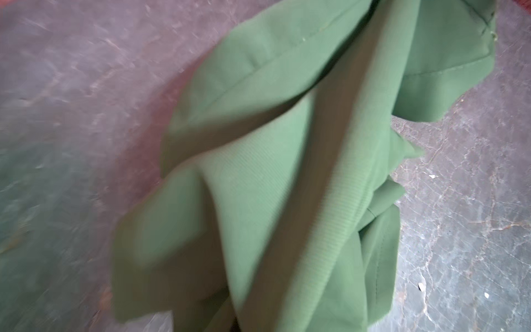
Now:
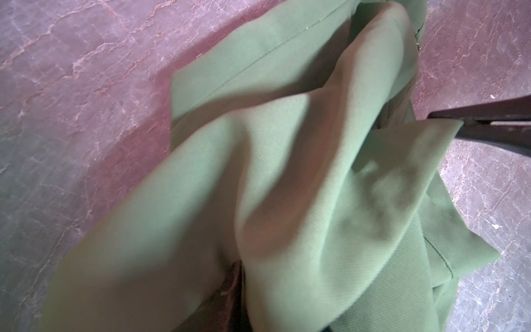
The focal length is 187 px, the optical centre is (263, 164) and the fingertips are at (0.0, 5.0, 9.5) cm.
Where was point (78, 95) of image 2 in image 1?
[95, 107]
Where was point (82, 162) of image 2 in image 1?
[100, 153]
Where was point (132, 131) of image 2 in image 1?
[135, 128]
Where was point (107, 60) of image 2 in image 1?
[115, 81]
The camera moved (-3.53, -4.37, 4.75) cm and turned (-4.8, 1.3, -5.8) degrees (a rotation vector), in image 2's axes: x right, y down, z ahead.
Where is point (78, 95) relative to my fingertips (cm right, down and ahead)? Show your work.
Same point in image 1: (95, 107)
Lens distortion: small
Without the rotation = (95, 107) rotated by (4.8, -1.3, 5.8) degrees = (89, 70)
Parallax in y = 70 - 95 = -25 px
Pixels from centre = 70 - 164 = -94 px
Depth = (focal length * move down - pixels from centre * move ahead) / parallax = (187 * (-4.37) - (-94) * 4.75) / (-25) = (-817.19 - (-446.5)) / (-25) = -370.69 / (-25) = 14.8 cm
Right of the camera: about -14.8 cm
Down from the camera: about -5.1 cm
From the fingertips = (right, down, depth) - fingertips = (-14.8, -5.1, 14.8) - (0.0, 5.0, 9.5) = (-14.8, -10.1, 5.3) cm
Is that point where the fingertips would close? no
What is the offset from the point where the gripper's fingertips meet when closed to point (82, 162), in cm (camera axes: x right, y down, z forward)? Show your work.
Same point in image 1: (100, 153)
Lens distortion: small
Without the rotation = (100, 153) rotated by (4.8, -1.3, 5.8) degrees = (93, 120)
Parallax in y = 120 - 162 = -42 px
Pixels from centre = 120 - 164 = -44 px
Depth = (focal length * move down - pixels from centre * move ahead) / parallax = (187 * (-4.37) - (-44) * 4.75) / (-42) = (-817.19 - (-209)) / (-42) = -608.19 / (-42) = 14.5 cm
Right of the camera = (x - centre x) * depth / focal length = (82 - 263) * 14.5 / 187 = -14.0 cm
Down from the camera = (y - centre y) * depth / focal length = (162 - 164) * 14.5 / 187 = -0.2 cm
From the fingertips = (right, down, depth) - fingertips = (-14.0, -0.2, 14.5) - (0.0, 5.0, 9.5) = (-14.0, -5.2, 5.0) cm
Is that point where the fingertips would close? no
